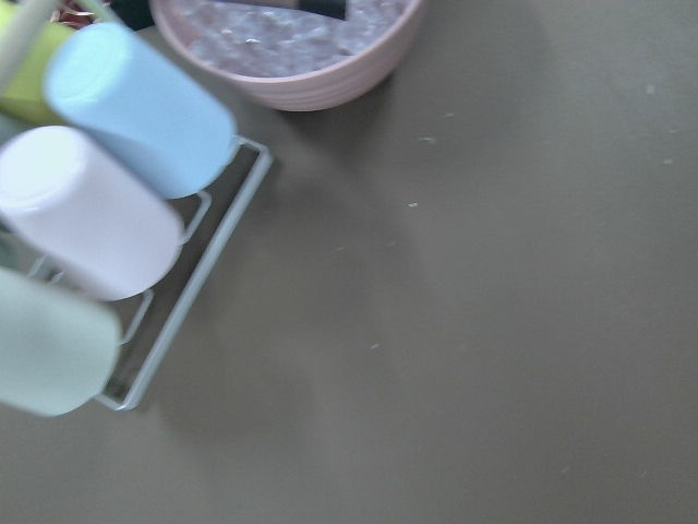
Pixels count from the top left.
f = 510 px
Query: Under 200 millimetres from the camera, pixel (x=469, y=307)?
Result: No
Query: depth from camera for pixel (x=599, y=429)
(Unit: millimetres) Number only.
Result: 304
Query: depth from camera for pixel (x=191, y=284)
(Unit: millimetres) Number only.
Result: 368
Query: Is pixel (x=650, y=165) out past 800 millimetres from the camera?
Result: No
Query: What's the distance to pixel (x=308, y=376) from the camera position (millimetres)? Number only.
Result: 338
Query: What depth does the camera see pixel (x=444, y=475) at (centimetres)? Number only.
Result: 30.9
